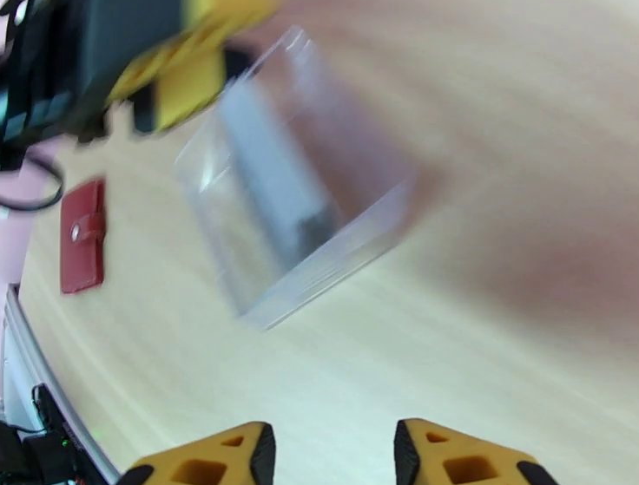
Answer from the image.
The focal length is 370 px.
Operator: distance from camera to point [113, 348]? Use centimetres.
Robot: 27.2
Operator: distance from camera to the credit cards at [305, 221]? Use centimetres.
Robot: 13.8
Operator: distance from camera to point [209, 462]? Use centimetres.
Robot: 6.7
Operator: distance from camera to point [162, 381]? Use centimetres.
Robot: 24.3
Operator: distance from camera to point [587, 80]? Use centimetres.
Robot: 15.1
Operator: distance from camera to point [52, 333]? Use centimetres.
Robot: 32.9
